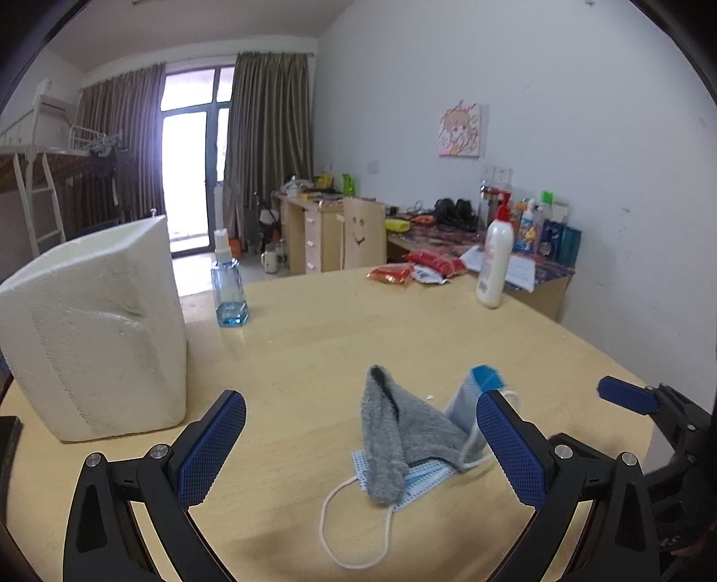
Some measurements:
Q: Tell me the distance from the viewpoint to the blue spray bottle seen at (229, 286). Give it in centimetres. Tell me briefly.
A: Roughly 32.5 centimeters from the viewpoint.
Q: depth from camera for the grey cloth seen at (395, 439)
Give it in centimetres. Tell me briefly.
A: Maybe 16.0 centimeters.
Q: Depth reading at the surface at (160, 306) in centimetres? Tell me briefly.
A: Depth: 19.5 centimeters.
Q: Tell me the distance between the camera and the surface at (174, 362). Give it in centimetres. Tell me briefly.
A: The surface at (174, 362) sits about 21.0 centimeters away.
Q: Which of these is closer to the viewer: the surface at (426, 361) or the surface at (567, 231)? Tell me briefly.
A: Closer: the surface at (426, 361)
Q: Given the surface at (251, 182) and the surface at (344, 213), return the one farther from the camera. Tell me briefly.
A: The farther one is the surface at (251, 182).
